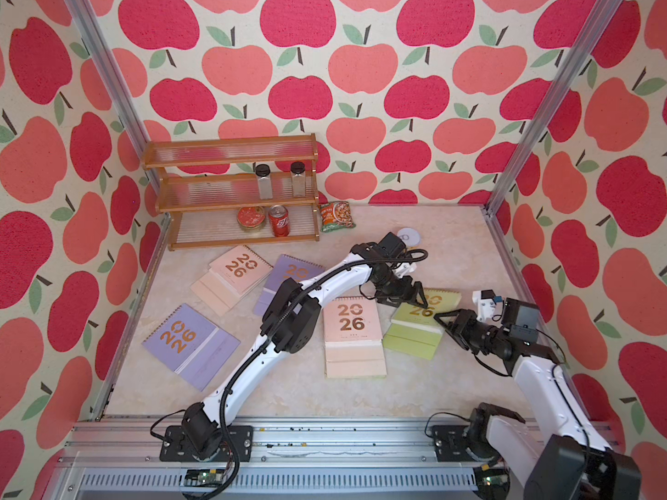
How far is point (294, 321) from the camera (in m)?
0.64
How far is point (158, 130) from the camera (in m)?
1.03
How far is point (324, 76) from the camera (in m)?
0.92
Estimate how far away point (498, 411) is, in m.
0.67
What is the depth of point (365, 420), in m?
0.80
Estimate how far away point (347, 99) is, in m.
0.97
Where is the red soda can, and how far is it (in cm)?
(279, 218), 104.8 cm
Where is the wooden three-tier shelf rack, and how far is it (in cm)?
(225, 192), 118.4 cm
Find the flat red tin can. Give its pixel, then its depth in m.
(249, 219), 1.130 m
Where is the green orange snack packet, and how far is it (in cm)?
(335, 215), 116.8 cm
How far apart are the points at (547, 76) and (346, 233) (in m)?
0.71
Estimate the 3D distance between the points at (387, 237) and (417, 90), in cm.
44.6
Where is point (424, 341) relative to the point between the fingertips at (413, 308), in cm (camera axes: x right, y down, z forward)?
-0.2, 6.3, -9.9
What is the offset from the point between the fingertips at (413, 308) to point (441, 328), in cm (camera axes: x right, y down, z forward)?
3.2, 2.5, -12.0
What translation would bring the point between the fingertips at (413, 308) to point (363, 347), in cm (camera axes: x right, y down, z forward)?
-14.6, 9.1, -5.2
